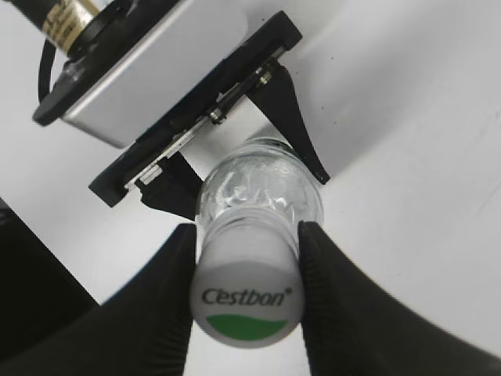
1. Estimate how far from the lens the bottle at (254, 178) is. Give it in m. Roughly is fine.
The bottle at (254, 178) sits about 0.16 m away.
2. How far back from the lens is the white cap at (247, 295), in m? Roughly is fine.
The white cap at (247, 295) sits about 0.10 m away.
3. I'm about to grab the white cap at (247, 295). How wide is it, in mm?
roughly 29 mm
